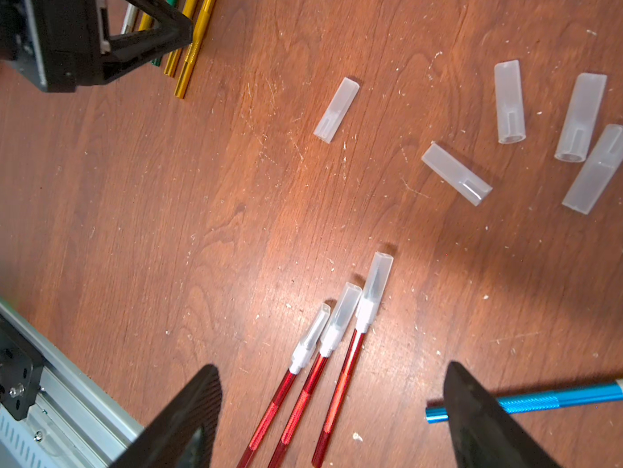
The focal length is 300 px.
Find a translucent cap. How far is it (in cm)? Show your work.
Pixel: (381, 263)
Edge pixels: (360, 332), (385, 253)
Span in pixels = √((385 - 360)² + (332 - 253)²) = 83 px
Real span ≈ 4.9 cm
Depth = focal length · real span / span in pixels = 300 · 4.9 / 83 = 17.7 cm
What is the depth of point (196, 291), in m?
0.247
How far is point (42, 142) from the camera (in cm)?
32.9
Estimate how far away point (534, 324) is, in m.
0.161
